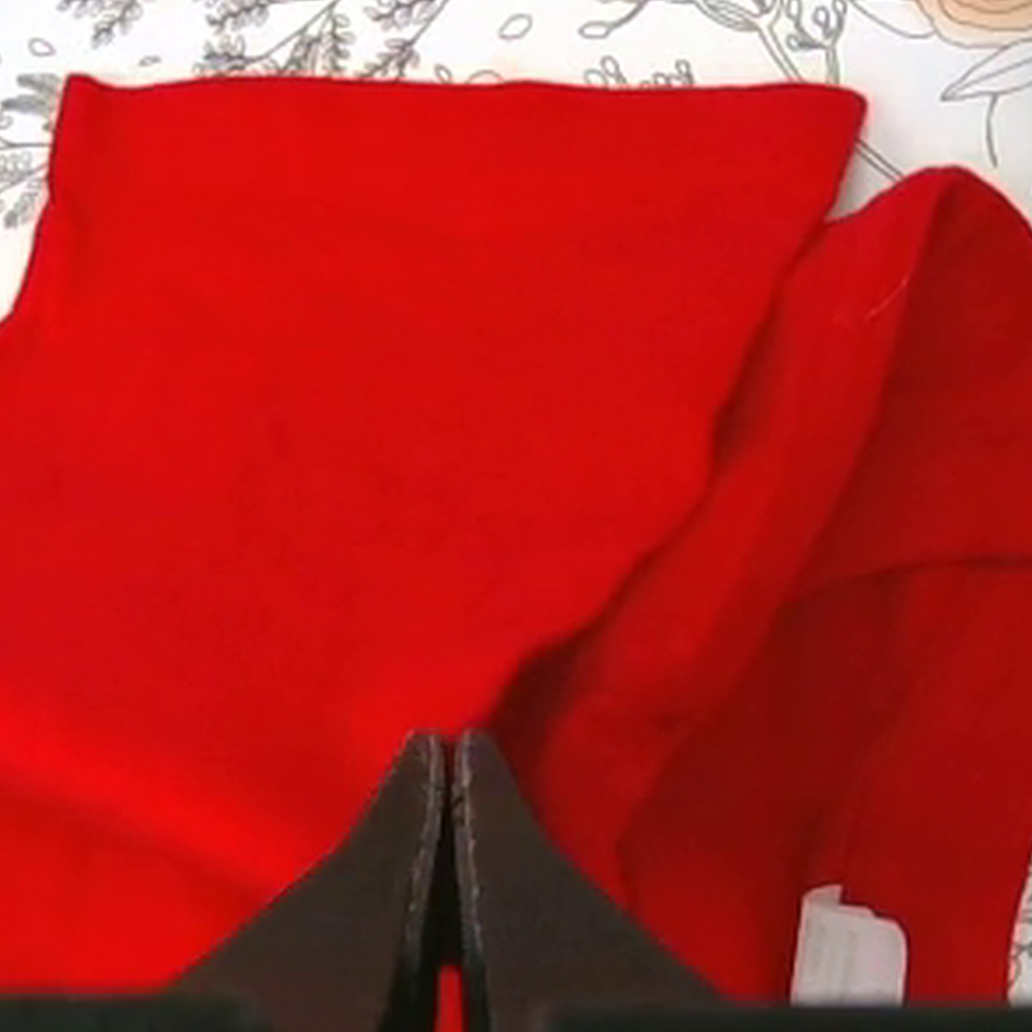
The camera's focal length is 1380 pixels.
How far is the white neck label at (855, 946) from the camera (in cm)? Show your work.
True span ~ 1.6 cm
Opposite edges: (799, 946), (904, 946)
Apparent span = 904 - 799 = 105 px
Depth = focal length * true span / apparent span = 1380 * 1.6 / 105 = 21.0 cm
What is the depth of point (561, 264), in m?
0.249
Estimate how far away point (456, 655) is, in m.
0.241
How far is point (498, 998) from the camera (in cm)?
7.9
